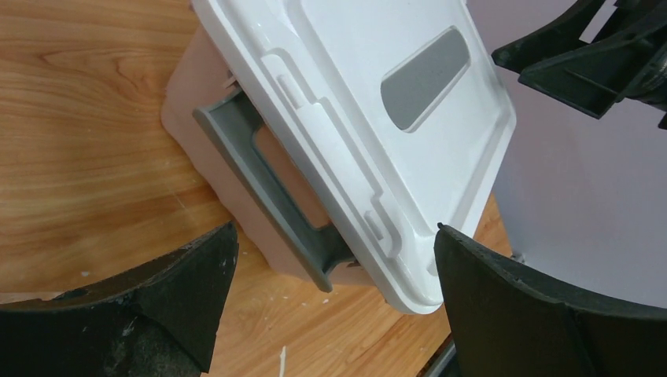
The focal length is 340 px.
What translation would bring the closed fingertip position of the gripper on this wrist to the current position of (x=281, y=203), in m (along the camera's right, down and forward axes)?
(-0.029, -0.011, 0.027)

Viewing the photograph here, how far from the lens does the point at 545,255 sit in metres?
0.687

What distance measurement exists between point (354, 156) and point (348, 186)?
0.016 metres

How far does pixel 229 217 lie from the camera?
275 mm

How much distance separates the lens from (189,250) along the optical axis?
0.356ft

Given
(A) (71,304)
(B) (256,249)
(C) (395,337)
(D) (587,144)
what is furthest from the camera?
(D) (587,144)

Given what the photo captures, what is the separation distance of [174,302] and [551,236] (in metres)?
0.746

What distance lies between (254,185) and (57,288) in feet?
0.444

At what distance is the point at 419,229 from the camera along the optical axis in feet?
0.617

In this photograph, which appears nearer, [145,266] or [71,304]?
[71,304]

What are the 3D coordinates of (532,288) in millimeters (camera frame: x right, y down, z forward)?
(47, 23, 81)

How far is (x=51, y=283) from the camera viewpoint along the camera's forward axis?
192 mm

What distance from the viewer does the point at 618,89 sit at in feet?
0.934

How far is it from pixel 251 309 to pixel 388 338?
0.176 meters

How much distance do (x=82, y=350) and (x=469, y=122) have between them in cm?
26.5

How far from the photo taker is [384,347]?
0.366m

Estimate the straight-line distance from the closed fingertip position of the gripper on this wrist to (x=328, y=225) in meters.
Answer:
0.034

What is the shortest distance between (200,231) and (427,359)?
1.044ft

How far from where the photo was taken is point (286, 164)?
0.557 feet

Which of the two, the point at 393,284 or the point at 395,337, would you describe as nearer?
the point at 393,284

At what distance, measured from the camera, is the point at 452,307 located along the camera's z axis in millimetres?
125

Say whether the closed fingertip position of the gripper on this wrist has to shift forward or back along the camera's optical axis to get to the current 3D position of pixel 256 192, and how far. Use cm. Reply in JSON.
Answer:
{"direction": "forward", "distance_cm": 2.1}

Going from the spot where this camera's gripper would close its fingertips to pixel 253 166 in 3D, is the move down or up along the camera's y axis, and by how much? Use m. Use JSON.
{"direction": "up", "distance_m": 0.030}

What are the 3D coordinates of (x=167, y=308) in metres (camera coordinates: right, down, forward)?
(-0.044, 0.030, 0.087)

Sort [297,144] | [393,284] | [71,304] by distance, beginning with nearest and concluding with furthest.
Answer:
[71,304], [297,144], [393,284]

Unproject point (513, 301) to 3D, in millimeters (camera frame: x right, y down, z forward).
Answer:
(43, 27, 83)

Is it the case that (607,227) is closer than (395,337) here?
No
